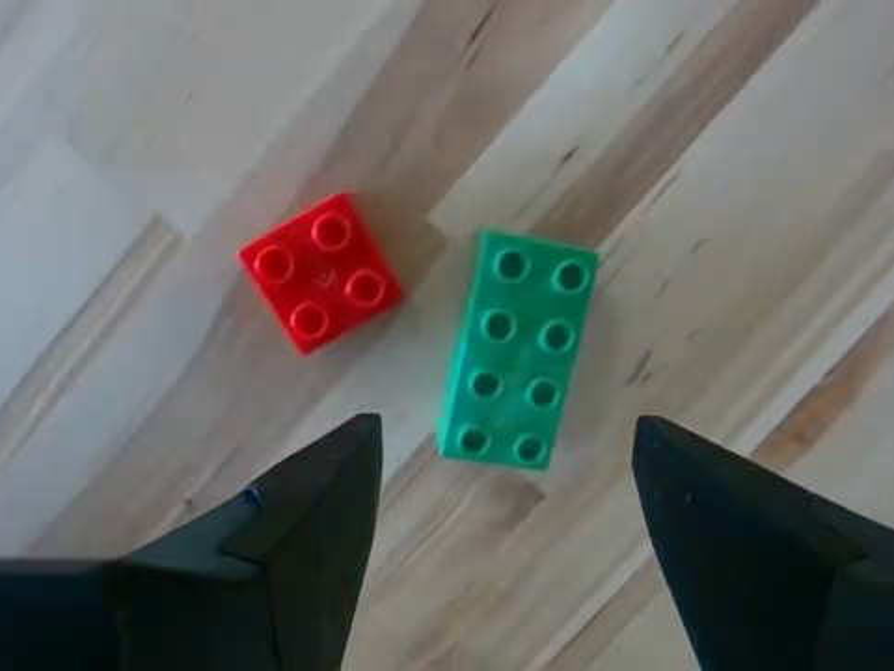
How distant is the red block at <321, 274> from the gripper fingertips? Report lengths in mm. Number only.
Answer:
72
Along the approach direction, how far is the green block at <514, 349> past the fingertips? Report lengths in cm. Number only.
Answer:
5.3
